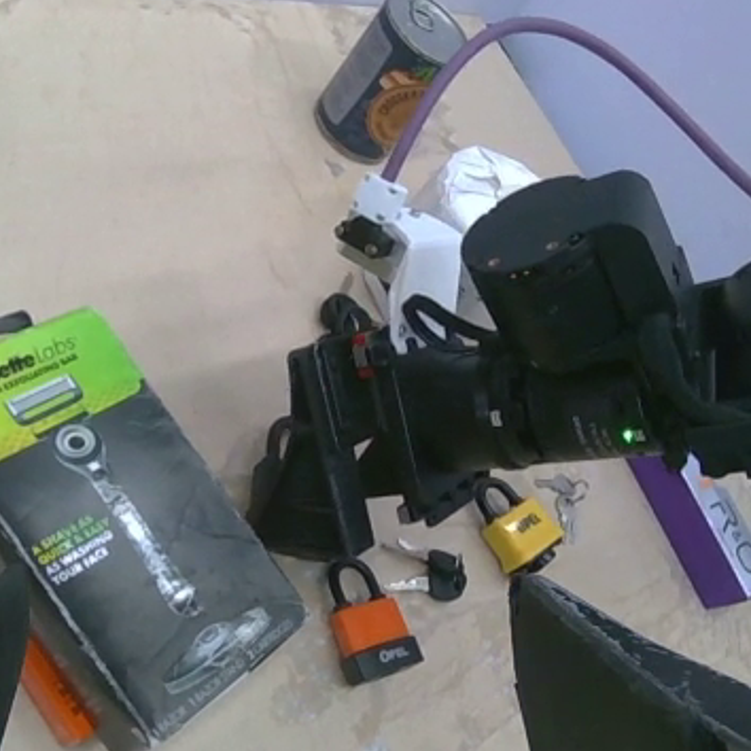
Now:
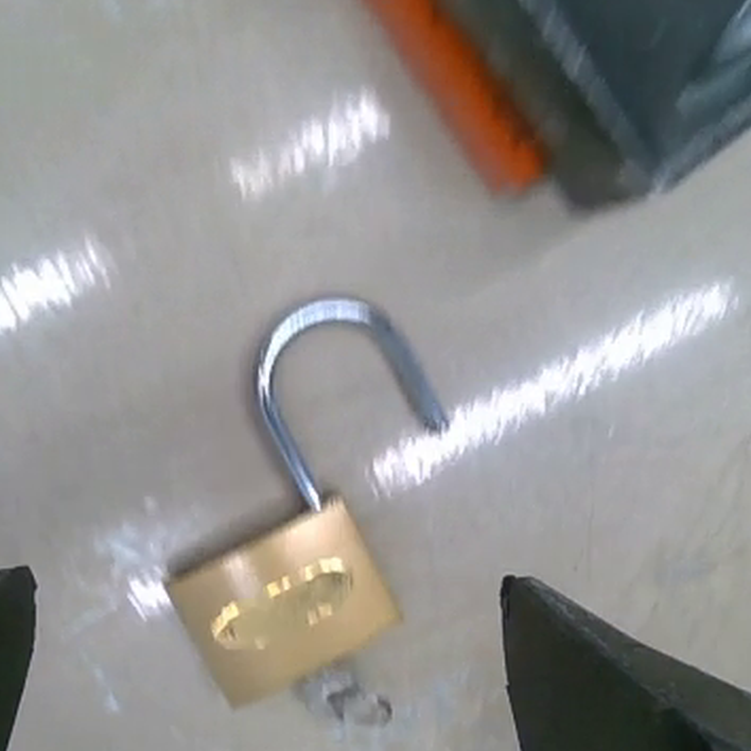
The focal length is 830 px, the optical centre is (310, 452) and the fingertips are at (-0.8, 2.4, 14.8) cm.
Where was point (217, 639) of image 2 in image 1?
out of view
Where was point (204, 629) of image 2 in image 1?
out of view
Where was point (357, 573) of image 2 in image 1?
out of view
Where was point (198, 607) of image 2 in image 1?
out of view
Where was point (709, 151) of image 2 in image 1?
[185, 719]
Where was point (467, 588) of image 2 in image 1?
out of view
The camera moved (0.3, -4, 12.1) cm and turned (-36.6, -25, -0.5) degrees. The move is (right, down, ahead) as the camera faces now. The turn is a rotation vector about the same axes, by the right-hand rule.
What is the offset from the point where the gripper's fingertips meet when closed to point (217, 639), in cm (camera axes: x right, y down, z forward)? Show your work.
Match in image 1: out of view, so can't triangulate
Depth by eye ≈ 27.4 cm
Right of the camera = (x − centre x) × depth / focal length = (217 − 310) × 27.4 / 830 = -3.1 cm
Down from the camera = (y − centre y) × depth / focal length = (639 − 452) × 27.4 / 830 = 6.2 cm
Offset = (right, down, depth) − fingertips = (-3.1, 6.2, 27.4) − (-0.8, 2.4, 14.8) = (-2.3, 3.8, 12.6) cm
Would closing now pinch that exact spot? no
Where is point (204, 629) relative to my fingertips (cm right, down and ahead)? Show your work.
Match in image 1: out of view, so can't triangulate
Depth by eye ≈ 27.4 cm
Right of the camera = (x − centre x) × depth / focal length = (204 − 310) × 27.4 / 830 = -3.5 cm
Down from the camera = (y − centre y) × depth / focal length = (629 − 452) × 27.4 / 830 = 5.8 cm
Offset = (right, down, depth) − fingertips = (-3.5, 5.8, 27.4) − (-0.8, 2.4, 14.8) = (-2.7, 3.4, 12.6) cm
Would closing now pinch that exact spot? no
